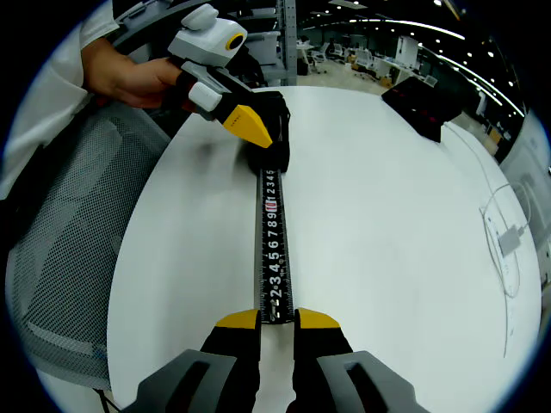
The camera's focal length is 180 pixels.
Operator: Checking: how far is the spot at pixel (x=201, y=296) from my camera right now? Measure in inches. Roughly is fine. Digits only.
Robot: 5
Operator: The spot at pixel (x=380, y=353) is less than 9.2 inches from camera, true? Return a boolean.
Robot: true
Operator: what depth is the spot at pixel (x=275, y=336) at
Measure in inches. Roughly is fine. Digits only.
Robot: 5
Operator: Find the depth of the spot at pixel (x=355, y=267). Measure in inches. Roughly is fine. Digits only.
Robot: 6
Operator: I want to know how far the spot at pixel (x=354, y=271) is from the camera. Measure in inches. Roughly is fine. Digits only.
Robot: 6
Operator: How far from the camera would you say the spot at pixel (x=221, y=240) is? Measure in inches. Roughly is fine. Digits only.
Robot: 7
Operator: What's the straight distance from the spot at pixel (x=201, y=296) over to the spot at pixel (x=275, y=336)? Measure in inches. Roughly is fine. Digits only.
Robot: 3
